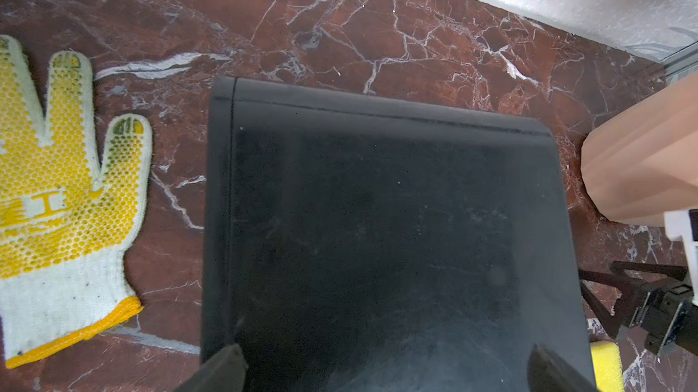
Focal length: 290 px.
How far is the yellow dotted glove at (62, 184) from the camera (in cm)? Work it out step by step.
Real span ≈ 22.2 cm
Edge pixels: (62, 52), (62, 348)
Span in the image = 348 − 52 = 296 px
Depth = focal length × real span ÷ span in the image = 290 × 22.2 ÷ 296 = 21.8 cm
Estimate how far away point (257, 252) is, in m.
0.107
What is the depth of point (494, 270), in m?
0.145
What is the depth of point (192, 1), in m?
0.294
